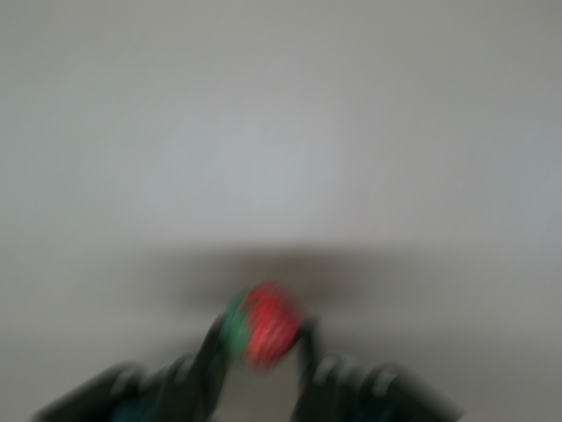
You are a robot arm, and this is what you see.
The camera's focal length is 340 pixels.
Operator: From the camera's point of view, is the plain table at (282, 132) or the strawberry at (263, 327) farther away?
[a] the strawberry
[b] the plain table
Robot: b
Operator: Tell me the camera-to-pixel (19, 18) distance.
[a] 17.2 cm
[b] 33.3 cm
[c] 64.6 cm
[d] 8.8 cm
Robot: a
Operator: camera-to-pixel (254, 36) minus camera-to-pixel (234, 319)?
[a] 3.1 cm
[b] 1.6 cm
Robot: a
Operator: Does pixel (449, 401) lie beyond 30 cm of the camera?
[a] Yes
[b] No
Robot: b
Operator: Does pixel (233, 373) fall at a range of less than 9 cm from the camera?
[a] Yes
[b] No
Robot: b
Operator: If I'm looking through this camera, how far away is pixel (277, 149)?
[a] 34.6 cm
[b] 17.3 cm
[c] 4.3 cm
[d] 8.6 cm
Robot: b
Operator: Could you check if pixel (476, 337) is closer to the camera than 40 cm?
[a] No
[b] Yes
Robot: b
